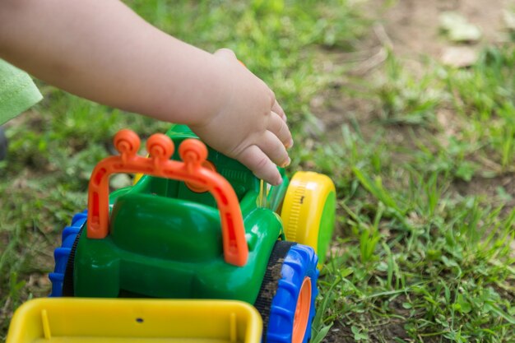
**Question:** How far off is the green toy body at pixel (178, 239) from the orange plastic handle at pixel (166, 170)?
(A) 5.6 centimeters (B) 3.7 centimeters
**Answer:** (A) 5.6 centimeters

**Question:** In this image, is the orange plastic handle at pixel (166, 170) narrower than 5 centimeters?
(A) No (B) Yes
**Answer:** (A) No

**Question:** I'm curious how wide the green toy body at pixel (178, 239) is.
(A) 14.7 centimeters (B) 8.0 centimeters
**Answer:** (A) 14.7 centimeters

